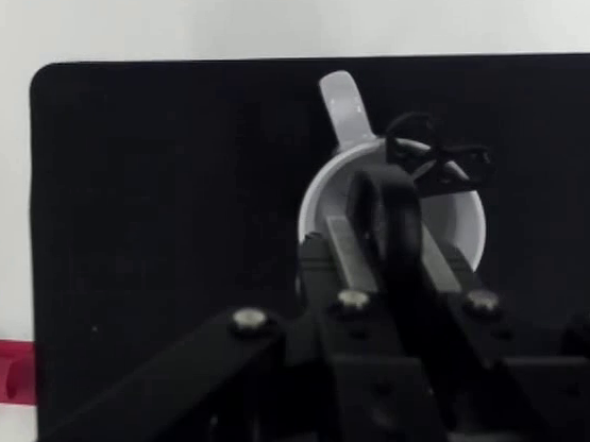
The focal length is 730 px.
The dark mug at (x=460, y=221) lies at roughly 37.9 centimeters from the camera.
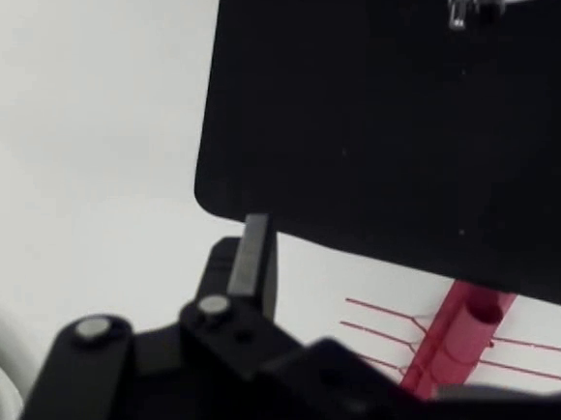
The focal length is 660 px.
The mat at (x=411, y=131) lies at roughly 37.6 centimeters from the camera.
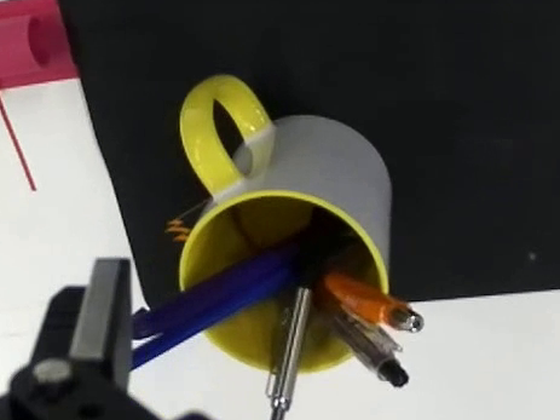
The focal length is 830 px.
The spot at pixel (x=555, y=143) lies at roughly 38.9 centimeters from the camera.
